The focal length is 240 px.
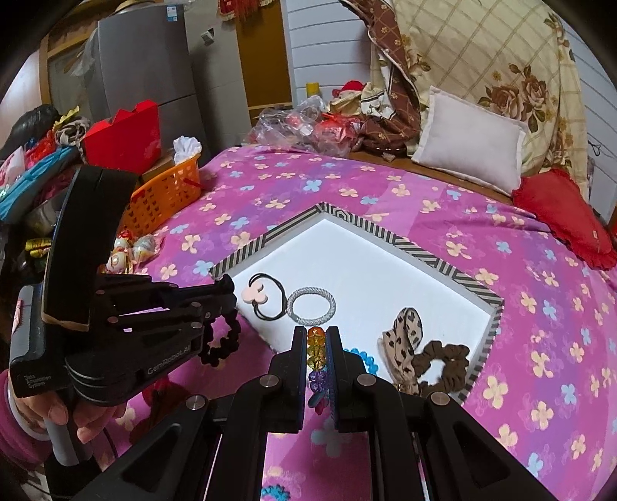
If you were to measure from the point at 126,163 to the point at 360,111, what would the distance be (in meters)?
0.819

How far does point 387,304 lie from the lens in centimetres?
28.4

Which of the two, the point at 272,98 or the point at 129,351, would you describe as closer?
the point at 129,351

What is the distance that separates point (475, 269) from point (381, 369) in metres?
0.232

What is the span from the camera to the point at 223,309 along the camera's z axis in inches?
7.12

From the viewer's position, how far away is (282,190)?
526 mm

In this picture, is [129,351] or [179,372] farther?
[179,372]

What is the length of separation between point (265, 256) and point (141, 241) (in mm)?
266

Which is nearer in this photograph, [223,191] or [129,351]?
[129,351]

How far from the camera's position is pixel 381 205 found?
0.449 meters

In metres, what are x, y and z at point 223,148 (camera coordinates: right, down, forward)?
(-0.638, -0.918, 1.491)

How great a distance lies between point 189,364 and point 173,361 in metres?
0.171

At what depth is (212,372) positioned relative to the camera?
0.787 feet

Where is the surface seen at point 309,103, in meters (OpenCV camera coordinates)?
(-0.004, -0.708, 0.807)

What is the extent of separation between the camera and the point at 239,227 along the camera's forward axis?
43.6cm

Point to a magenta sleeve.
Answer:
[15, 435]

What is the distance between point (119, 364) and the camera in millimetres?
71

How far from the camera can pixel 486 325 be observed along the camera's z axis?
0.241 m
